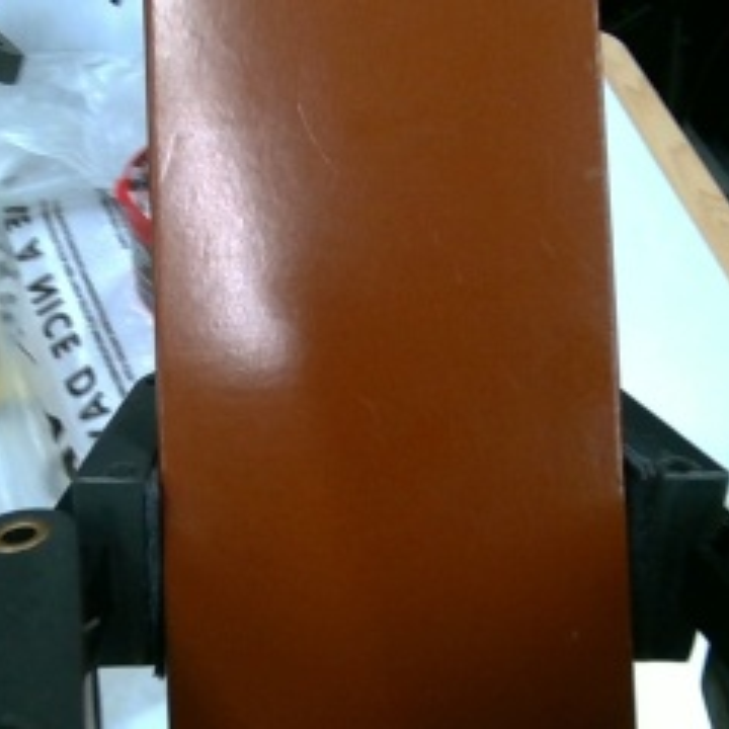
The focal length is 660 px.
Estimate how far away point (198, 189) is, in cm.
7.3
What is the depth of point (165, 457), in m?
0.072
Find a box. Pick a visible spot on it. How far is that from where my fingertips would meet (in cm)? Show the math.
Where the fingertips would meet: pixel (361, 403), depth ≈ 11.2 cm
Box: pixel (381, 366), depth ≈ 7.2 cm
Forward = object depth - fingertip depth = 7.2 - 11.2 = -4.0 cm
Right of the fingertips ≈ -0.1 cm
Down from the fingertips ≈ -0.6 cm
Distance = √(forward² + right² + down²) = √((-4.0)² + (-0.1)² + (-0.6)²) = 4.0 cm
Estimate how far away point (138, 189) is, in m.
0.291
